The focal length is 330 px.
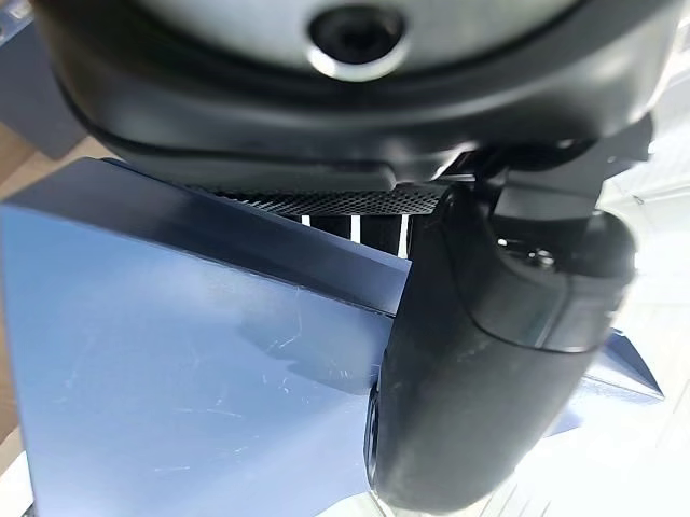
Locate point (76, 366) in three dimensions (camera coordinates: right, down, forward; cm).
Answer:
(-8.3, 2.8, 9.5)

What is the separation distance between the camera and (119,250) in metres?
0.08

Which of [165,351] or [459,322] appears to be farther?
[165,351]

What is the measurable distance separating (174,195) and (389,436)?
8.8 cm

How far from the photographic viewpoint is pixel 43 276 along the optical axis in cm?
7.7

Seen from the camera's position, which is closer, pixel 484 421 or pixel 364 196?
pixel 484 421

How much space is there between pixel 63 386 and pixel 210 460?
0.185 ft

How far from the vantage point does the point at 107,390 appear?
102mm

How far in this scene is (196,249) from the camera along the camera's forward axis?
0.271 ft

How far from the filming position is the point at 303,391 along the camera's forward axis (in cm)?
10.4

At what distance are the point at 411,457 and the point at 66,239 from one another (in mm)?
98

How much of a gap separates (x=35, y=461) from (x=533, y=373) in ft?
0.57

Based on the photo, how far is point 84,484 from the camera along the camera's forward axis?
0.428 ft

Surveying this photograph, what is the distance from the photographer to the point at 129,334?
0.09 metres

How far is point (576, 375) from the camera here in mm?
64

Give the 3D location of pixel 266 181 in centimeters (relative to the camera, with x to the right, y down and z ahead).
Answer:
(-1.9, -1.8, 6.5)
